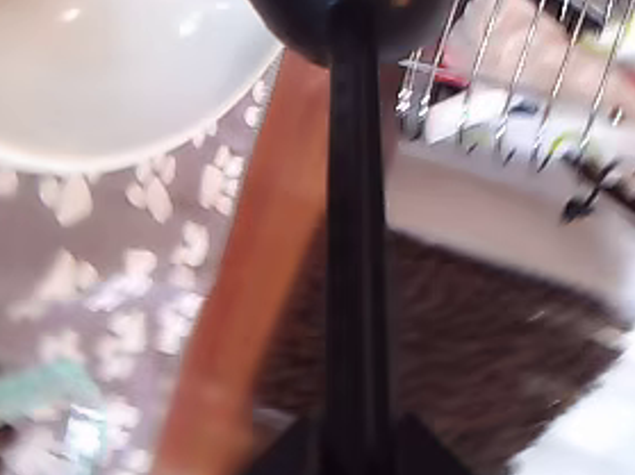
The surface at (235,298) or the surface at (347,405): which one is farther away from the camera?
surface at (235,298)
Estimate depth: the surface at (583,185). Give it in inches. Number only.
23.5
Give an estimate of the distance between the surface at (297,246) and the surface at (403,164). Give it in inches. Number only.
5.8
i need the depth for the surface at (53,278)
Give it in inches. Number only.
14.1
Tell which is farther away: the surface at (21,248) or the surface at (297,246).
surface at (297,246)
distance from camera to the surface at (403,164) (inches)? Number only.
27.6
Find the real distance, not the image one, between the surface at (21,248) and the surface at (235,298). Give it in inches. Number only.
7.9
